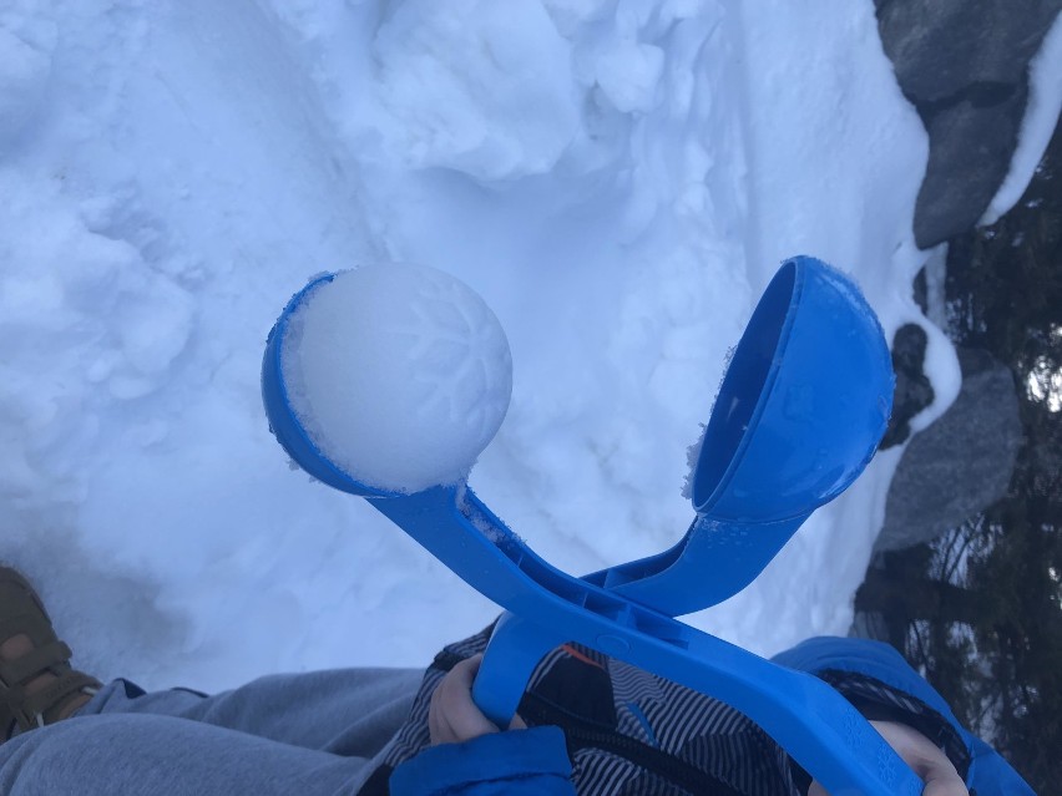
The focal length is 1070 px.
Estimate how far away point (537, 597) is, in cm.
34.8
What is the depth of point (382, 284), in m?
0.32
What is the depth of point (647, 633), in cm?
35.4
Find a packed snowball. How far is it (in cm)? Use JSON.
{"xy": [398, 375], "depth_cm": 31.0}
